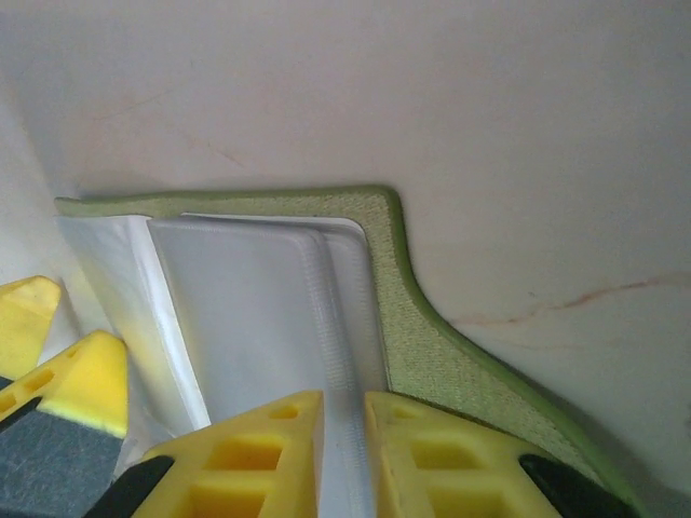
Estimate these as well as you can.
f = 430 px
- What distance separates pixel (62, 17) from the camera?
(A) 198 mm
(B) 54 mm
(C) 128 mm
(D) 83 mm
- C
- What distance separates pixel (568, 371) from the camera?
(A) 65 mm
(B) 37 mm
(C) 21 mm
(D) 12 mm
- A
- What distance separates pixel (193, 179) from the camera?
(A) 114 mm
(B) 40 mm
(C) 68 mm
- A
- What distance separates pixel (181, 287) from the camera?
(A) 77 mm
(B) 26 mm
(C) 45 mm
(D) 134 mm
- D
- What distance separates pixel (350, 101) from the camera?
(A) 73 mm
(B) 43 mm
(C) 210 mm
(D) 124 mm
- A
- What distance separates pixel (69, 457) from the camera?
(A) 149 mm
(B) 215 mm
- A
